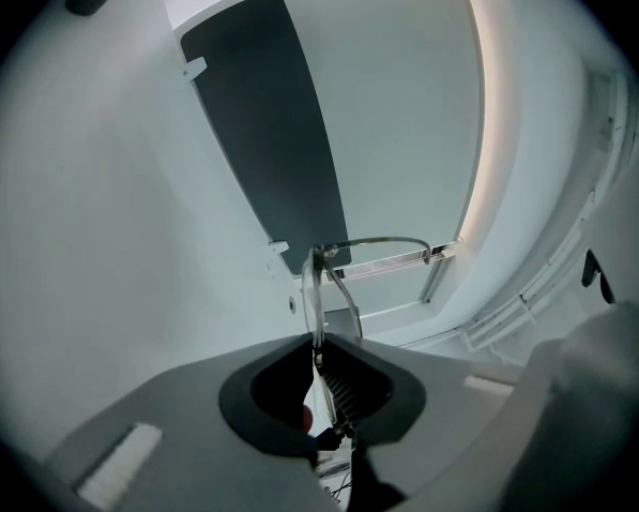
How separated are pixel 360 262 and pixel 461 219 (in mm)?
669

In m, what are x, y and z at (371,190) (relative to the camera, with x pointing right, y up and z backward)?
(0.218, 0.275, -0.631)

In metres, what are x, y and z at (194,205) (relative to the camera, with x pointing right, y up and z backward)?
(-0.220, 0.091, -0.238)

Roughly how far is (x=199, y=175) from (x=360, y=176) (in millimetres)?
536

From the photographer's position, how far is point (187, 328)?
0.180 m

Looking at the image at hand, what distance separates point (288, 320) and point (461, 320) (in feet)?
8.129

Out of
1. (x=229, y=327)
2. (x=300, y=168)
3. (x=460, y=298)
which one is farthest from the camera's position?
(x=460, y=298)

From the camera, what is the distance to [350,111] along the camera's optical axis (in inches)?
16.56

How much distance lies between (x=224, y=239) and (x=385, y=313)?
1.647 meters

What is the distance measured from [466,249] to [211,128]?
1386 millimetres

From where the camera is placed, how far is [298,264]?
60.1cm

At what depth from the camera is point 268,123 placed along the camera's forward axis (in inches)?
11.66

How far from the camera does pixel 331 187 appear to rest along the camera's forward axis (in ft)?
1.342

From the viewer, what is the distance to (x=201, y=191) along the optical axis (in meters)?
0.259

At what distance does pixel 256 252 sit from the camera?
1.410 ft

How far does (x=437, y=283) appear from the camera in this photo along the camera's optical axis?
124.9 cm

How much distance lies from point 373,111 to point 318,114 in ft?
0.915

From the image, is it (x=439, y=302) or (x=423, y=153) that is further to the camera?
(x=439, y=302)

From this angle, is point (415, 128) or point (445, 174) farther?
point (445, 174)

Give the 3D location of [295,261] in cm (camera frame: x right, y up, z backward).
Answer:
(-8.7, -2.2, -59.1)

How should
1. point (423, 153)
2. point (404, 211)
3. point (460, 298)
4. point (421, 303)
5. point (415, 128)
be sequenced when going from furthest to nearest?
point (421, 303)
point (460, 298)
point (404, 211)
point (423, 153)
point (415, 128)

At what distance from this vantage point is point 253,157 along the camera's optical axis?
347 millimetres
